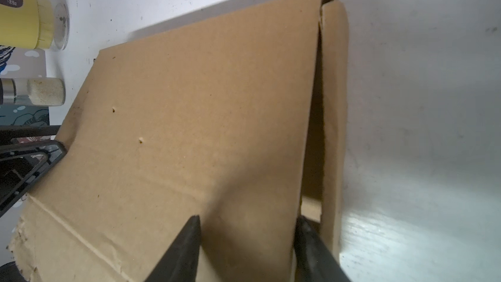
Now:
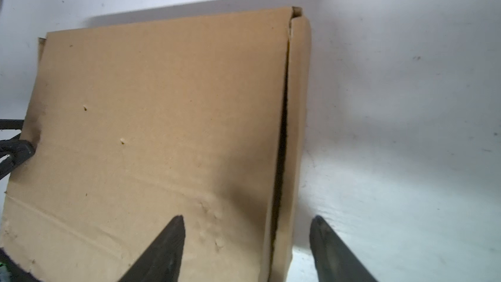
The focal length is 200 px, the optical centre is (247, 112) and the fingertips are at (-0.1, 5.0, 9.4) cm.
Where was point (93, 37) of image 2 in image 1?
[132, 47]
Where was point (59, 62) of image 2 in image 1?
[101, 72]
